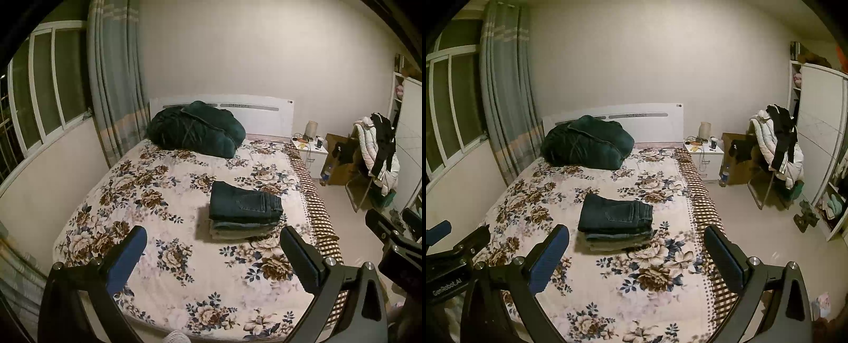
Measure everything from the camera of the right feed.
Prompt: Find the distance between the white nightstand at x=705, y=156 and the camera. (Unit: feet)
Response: Maybe 5.6 feet.

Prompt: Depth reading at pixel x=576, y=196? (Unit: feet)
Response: About 3.6 feet from the camera.

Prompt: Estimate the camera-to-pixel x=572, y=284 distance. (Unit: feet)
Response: Estimated at 1.9 feet.

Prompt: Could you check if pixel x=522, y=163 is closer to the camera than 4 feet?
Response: Nope.

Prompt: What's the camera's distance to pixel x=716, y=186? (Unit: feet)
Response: 6.3 feet or so.

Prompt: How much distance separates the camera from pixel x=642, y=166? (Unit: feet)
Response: Depth: 4.7 feet.

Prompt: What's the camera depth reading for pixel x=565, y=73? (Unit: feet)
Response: It's 4.9 feet away.

